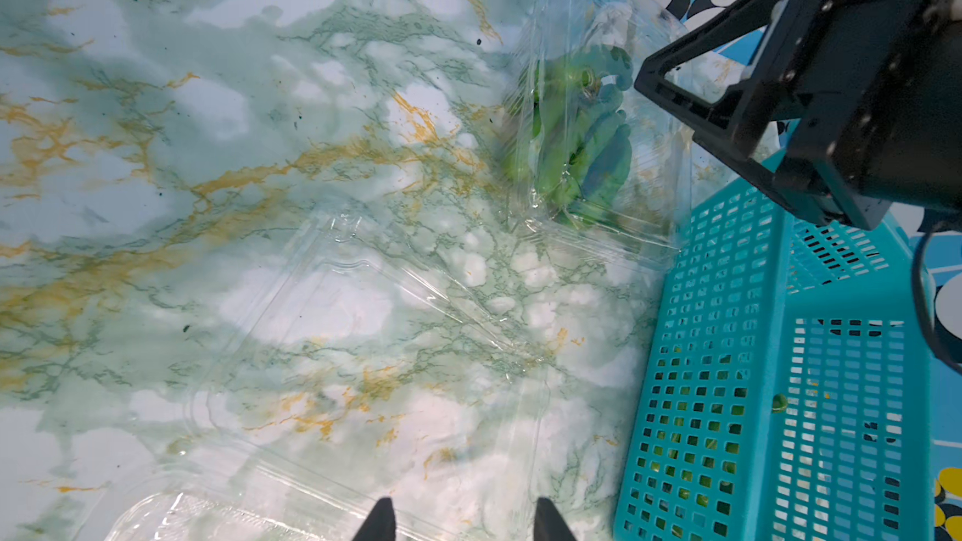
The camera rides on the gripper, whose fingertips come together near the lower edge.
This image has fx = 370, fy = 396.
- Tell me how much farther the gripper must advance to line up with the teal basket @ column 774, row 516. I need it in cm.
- 17 centimetres
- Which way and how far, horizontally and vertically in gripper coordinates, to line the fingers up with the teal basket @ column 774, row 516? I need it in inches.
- right 12 inches, down 10 inches
